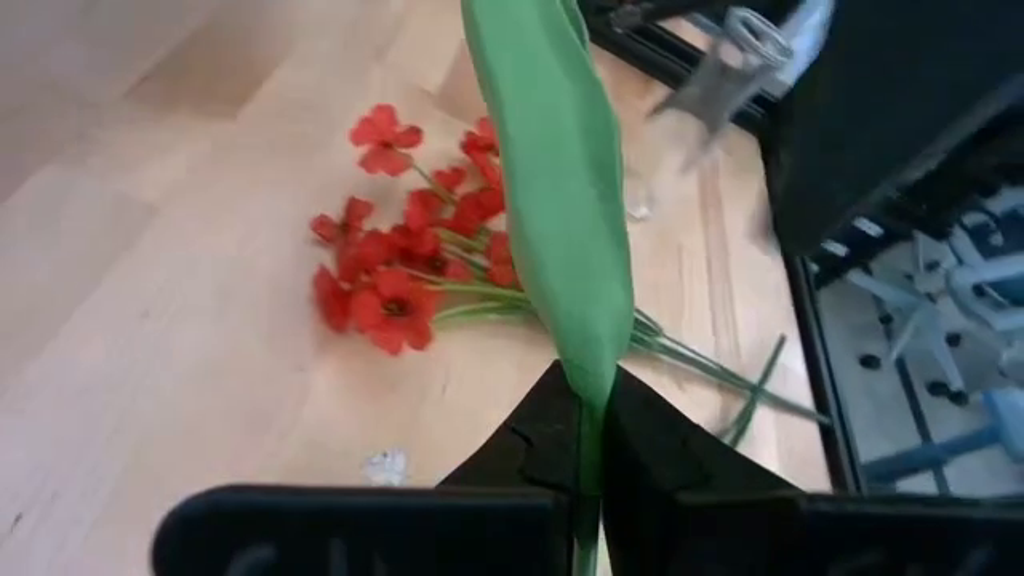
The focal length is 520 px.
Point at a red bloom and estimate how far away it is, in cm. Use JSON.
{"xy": [378, 133], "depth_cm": 27.5}
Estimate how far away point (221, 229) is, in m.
0.25
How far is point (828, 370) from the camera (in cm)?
40.4
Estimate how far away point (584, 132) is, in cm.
9.3
